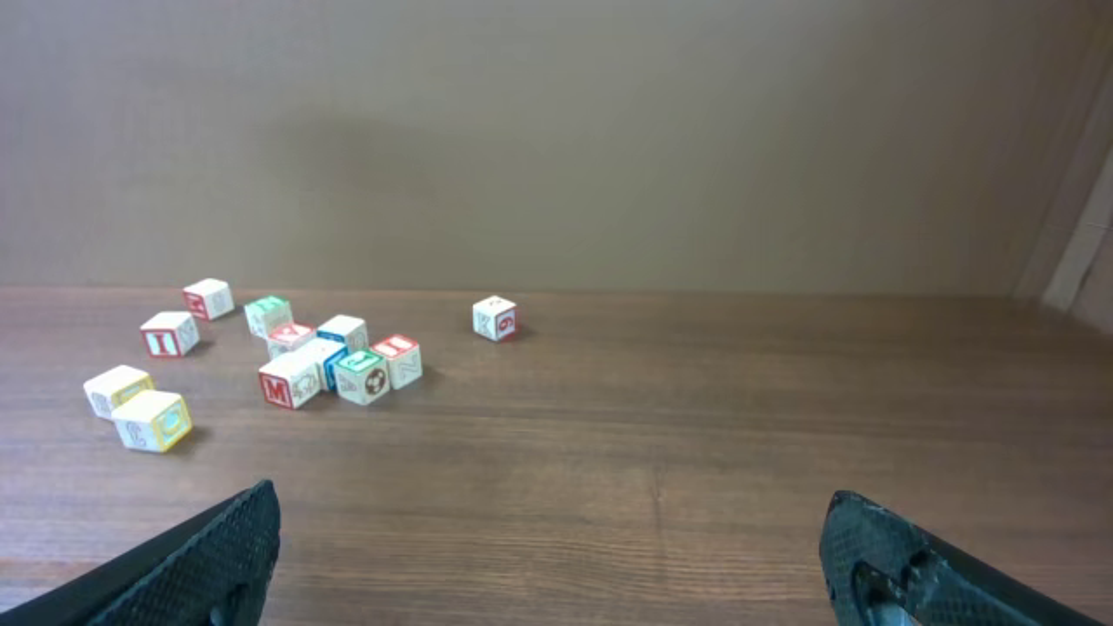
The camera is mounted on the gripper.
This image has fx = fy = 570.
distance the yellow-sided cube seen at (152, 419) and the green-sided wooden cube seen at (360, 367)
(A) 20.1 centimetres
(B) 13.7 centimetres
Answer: B
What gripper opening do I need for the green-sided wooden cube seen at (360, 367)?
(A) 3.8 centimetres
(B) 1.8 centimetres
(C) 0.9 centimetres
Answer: A
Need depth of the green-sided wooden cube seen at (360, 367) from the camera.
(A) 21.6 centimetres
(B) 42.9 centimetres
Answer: B
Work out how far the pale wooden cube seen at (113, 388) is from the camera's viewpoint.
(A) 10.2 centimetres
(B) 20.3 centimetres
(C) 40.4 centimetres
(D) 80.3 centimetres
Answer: C
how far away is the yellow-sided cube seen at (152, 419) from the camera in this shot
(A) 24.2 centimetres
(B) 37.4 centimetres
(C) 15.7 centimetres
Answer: B
